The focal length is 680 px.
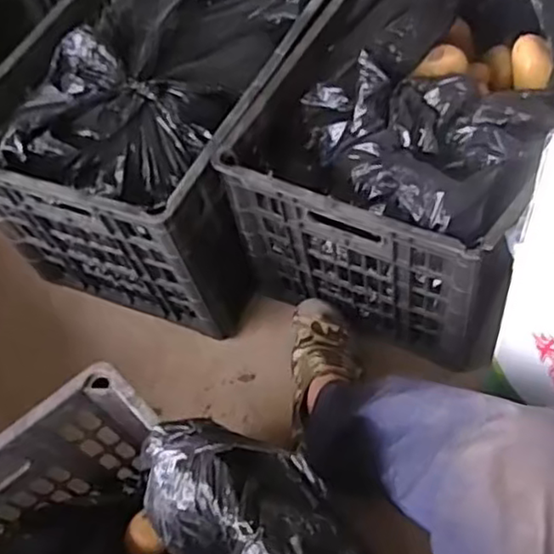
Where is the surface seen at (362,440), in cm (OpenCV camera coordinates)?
(9.7, 18.7, 74.9)

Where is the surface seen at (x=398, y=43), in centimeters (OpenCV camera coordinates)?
(15.3, -28.5, 85.6)

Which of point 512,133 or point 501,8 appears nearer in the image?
point 512,133

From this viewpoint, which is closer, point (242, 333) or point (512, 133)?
point (512, 133)

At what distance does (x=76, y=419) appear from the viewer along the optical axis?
72.3cm

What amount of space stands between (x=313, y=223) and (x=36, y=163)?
0.343 meters

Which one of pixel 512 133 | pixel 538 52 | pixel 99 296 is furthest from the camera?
pixel 99 296

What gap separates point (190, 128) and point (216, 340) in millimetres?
297

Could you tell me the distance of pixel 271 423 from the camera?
932 mm

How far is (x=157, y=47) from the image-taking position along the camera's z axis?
0.937 meters

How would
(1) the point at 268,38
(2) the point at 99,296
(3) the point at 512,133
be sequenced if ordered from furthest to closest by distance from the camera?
(2) the point at 99,296 → (1) the point at 268,38 → (3) the point at 512,133

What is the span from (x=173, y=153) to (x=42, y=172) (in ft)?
0.518

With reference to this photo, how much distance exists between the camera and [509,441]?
0.452 meters

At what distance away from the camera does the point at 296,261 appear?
914 millimetres

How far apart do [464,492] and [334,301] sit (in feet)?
1.715

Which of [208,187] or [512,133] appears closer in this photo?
[512,133]

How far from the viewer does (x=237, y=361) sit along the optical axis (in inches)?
38.96

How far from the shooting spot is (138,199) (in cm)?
90.5

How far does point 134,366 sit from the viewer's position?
3.312 feet

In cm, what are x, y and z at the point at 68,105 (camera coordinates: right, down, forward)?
(-25.0, -20.5, 89.9)

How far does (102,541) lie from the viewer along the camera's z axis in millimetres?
757

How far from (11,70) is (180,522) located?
2.138 ft
